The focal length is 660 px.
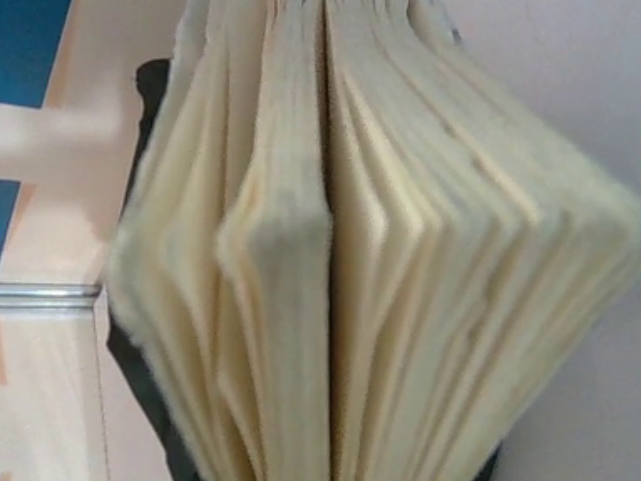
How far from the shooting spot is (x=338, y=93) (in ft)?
0.203

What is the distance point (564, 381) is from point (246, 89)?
9.42 inches

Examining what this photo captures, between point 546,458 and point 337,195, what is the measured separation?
0.824 ft

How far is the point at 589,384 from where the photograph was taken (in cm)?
25.6

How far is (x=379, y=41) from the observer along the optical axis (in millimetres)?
68

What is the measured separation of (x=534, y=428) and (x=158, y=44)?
44.8 centimetres

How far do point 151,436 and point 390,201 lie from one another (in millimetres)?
710

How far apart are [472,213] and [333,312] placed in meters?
0.014

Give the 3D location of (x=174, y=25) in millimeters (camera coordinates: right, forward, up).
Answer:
(-121, 555, 178)

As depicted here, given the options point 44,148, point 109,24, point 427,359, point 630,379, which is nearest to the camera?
point 427,359

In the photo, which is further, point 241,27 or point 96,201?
point 96,201

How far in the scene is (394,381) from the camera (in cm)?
5.1

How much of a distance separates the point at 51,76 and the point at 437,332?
1.967 ft

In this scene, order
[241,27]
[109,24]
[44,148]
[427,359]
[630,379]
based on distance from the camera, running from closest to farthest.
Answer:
[427,359] → [241,27] → [630,379] → [109,24] → [44,148]

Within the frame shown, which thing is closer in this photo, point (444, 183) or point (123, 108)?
point (444, 183)

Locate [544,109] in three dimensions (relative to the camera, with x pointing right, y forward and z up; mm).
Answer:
(95, 284, 55)

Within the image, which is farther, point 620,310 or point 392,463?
point 620,310

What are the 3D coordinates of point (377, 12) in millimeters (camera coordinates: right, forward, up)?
(6, 72, 24)

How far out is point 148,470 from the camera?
70.8 cm

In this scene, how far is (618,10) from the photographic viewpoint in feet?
0.845

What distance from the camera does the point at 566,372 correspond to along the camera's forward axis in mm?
267

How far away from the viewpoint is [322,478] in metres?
0.052

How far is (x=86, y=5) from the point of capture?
1.699 ft
